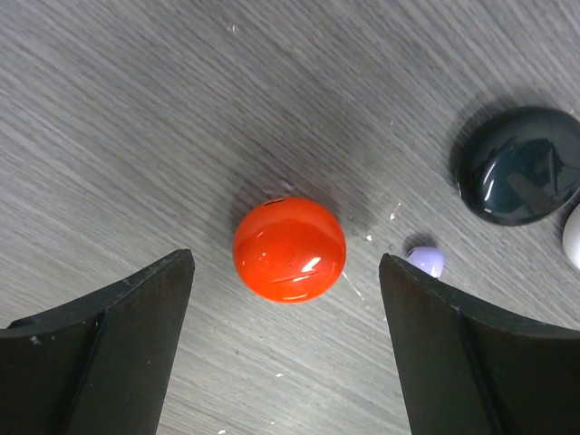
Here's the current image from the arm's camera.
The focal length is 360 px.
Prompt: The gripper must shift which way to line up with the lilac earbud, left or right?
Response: I'm going with right.

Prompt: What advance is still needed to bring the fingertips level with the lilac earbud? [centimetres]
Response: Estimated 0.5 centimetres.

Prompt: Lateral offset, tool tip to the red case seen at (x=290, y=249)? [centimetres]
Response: Estimate: 0.2 centimetres to the right.

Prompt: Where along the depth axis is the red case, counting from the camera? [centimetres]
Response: Close to 14.3 centimetres.

